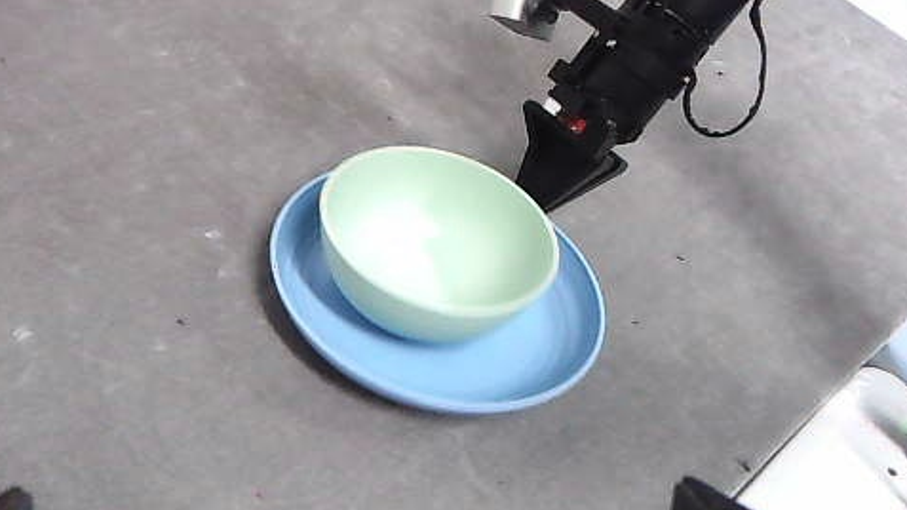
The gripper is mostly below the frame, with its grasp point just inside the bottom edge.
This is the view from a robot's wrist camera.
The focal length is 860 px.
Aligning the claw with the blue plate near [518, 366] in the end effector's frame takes 9.2 cm right and 13.9 cm down.
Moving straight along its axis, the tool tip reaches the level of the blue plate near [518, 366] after 34.7 cm.
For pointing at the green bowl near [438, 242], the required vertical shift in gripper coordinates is down.
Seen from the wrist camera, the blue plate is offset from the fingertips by 9.2 cm right.
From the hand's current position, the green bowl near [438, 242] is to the right.
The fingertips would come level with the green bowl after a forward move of 42.1 cm.
